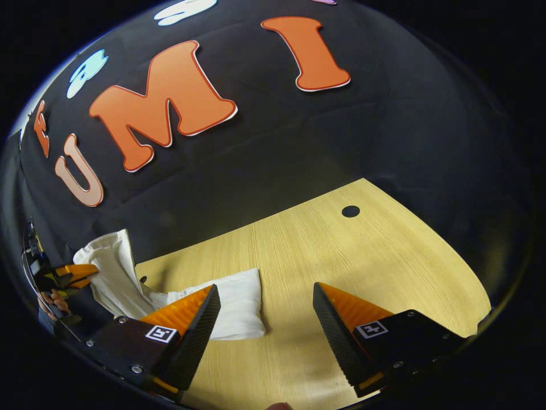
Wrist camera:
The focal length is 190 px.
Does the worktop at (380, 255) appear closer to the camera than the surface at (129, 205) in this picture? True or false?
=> True.
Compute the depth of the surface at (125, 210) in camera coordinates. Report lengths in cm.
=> ~47.8 centimeters.
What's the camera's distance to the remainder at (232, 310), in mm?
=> ~312 millimeters.
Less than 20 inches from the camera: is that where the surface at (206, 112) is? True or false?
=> True.
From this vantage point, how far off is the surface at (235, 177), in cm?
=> ~48.5 centimeters.
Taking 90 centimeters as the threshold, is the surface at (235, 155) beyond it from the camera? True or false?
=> False.
